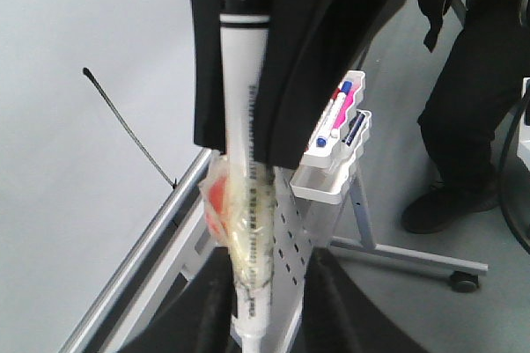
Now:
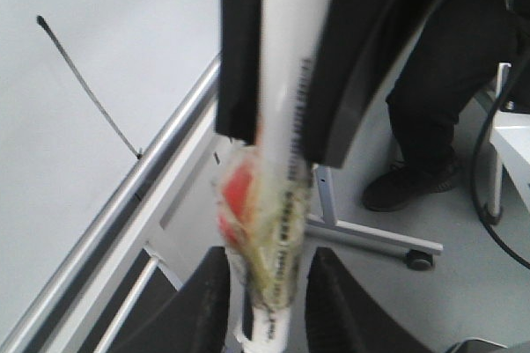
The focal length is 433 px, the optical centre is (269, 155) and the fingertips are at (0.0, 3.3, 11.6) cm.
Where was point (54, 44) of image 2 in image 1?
[98, 91]
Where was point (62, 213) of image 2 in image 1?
[106, 241]
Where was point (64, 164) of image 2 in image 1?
[108, 195]
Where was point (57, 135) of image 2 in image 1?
[102, 170]
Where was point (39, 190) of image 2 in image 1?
[86, 220]
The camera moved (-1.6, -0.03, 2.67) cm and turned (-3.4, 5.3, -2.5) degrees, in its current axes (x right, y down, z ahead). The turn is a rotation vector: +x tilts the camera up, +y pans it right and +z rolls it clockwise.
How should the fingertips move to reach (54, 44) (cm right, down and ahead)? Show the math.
Match in image 1: (98, 91)
Lens distortion: small
Without the rotation = (98, 91) rotated by (3.4, -5.3, 2.5) degrees = (51, 52)
Disparity in y = 52 − 44 = 8 px, too small to triangulate
Estimated depth ≈ 30.4 cm
Right of the camera ≈ -14.9 cm
Down from the camera ≈ -7.7 cm
Offset = (right, down, depth) − fingertips = (-14.9, -7.7, 30.4) − (0.0, 3.3, 11.6) = (-14.9, -11.0, 18.8) cm
If I closed now, would that point be between the fingertips? no
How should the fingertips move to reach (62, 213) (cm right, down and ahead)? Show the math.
Match in image 1: (106, 241)
Lens distortion: small
Without the rotation = (106, 241) rotated by (3.4, -5.3, 2.5) degrees = (57, 209)
Disparity in x = 57 − 62 = -5 px, too small to triangulate
Estimated depth ≈ 33.5 cm
Right of the camera ≈ -15.8 cm
Down from the camera ≈ 4.5 cm
Offset = (right, down, depth) − fingertips = (-15.8, 4.5, 33.5) − (0.0, 3.3, 11.6) = (-15.8, 1.2, 21.9) cm
If I closed now, would that point be between the fingertips? no
